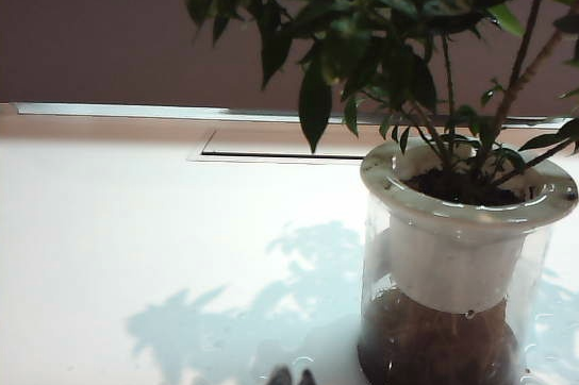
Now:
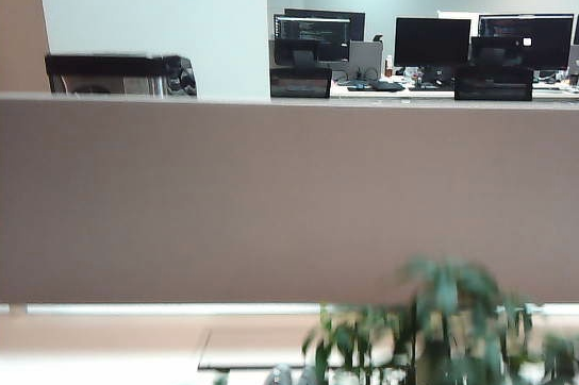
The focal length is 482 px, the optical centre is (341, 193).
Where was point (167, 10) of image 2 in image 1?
out of view
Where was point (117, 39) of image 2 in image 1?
out of view
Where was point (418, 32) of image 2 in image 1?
out of view
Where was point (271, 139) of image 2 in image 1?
out of view
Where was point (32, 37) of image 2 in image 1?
out of view
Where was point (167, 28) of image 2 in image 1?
out of view
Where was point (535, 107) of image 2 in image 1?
out of view
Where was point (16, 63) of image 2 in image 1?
out of view
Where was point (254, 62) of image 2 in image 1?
out of view
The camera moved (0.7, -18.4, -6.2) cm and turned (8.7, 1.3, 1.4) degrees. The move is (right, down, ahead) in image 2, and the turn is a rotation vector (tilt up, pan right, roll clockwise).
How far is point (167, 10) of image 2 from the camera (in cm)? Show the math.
Same point in image 1: out of view, so can't triangulate
Depth: about 210.0 cm
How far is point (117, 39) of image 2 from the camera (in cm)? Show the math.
Same point in image 1: out of view, so can't triangulate
Depth: about 201.2 cm
